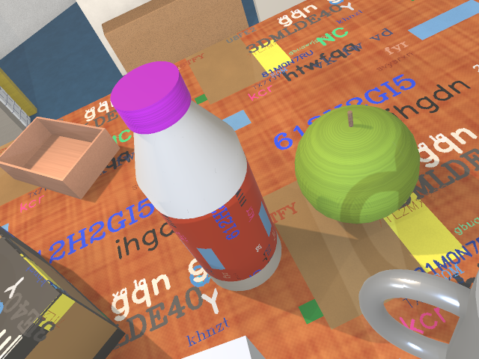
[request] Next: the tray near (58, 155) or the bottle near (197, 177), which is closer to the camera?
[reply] the bottle
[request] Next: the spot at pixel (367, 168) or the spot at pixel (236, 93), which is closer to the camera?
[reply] the spot at pixel (367, 168)
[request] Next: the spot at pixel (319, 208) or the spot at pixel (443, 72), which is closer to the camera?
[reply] the spot at pixel (319, 208)
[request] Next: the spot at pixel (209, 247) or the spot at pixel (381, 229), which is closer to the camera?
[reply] the spot at pixel (209, 247)
